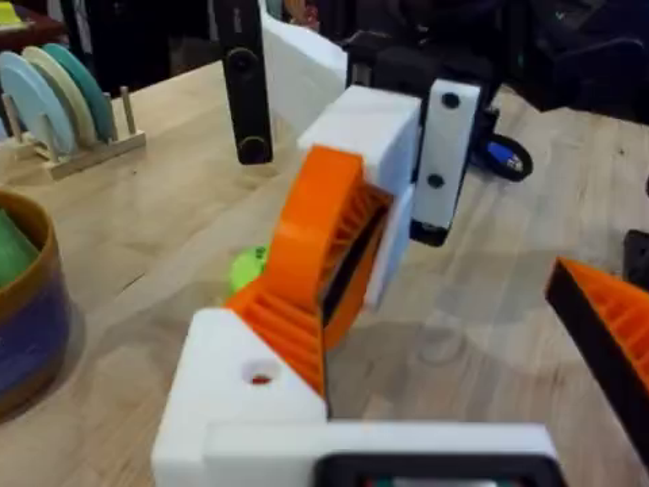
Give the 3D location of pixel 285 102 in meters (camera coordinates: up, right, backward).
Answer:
(0.088, -0.024, -0.307)

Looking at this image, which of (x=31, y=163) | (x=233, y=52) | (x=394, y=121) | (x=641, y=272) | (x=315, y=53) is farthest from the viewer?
(x=31, y=163)

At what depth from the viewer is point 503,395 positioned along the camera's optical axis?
35.5 cm

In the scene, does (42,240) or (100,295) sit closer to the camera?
(42,240)

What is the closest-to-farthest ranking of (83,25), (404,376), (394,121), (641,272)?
(394,121), (404,376), (641,272), (83,25)

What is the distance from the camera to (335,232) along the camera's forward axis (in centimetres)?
17.4

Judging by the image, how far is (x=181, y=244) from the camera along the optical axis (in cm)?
46.5

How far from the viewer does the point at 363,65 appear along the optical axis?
22.0 cm

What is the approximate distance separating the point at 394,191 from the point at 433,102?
1.54 inches

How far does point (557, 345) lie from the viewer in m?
0.400

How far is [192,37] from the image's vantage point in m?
2.382

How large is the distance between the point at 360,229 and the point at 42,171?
1.603 feet

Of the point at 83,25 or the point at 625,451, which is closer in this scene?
the point at 625,451

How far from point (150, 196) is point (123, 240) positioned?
8.0cm

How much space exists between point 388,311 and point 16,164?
45.3cm

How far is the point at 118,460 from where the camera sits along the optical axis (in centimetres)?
29.1

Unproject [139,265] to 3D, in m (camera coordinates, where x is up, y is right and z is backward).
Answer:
(-0.020, -0.163, -0.435)

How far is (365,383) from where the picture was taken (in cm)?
35.3

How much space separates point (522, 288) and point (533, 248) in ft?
0.244

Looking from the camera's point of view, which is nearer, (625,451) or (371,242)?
(371,242)

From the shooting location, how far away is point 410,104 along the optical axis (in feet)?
0.659

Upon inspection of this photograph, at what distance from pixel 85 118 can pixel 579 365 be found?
52.9 cm

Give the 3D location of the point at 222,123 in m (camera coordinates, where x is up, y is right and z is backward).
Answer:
(0.169, -0.144, -0.696)
